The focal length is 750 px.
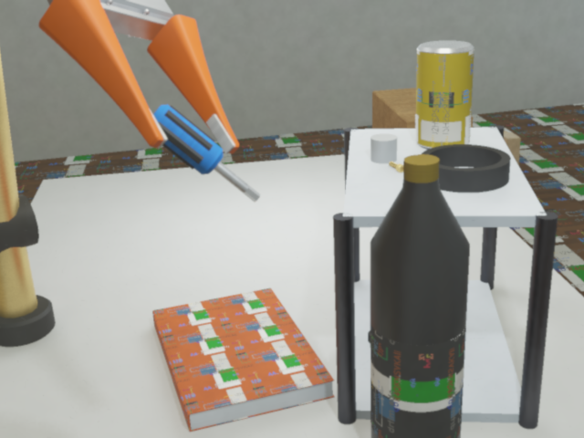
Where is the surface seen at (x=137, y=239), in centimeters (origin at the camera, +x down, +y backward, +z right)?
(3.5, -130.1, -26.7)

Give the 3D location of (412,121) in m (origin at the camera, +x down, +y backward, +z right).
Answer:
(-0.303, -2.350, 0.377)

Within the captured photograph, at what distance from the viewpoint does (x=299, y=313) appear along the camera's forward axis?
1036 mm

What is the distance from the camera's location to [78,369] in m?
0.93

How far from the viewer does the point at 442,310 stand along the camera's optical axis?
649 millimetres

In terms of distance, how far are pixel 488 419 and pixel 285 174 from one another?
87.6cm

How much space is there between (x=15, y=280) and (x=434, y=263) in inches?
23.09

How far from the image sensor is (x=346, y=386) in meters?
0.79

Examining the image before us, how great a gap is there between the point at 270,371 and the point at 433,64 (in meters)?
0.40

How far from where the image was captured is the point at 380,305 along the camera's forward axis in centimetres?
66.7

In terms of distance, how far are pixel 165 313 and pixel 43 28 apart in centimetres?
57.5

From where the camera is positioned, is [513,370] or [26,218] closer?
[513,370]

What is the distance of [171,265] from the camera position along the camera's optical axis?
1.20 meters

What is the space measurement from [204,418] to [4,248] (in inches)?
13.79

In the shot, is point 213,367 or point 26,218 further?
point 26,218

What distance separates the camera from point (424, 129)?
2.965 feet

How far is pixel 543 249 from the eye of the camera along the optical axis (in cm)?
71.0

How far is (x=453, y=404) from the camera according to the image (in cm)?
69.5

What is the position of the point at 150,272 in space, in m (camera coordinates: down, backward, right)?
(0.083, -1.177, -0.221)

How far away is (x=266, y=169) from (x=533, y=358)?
955 millimetres
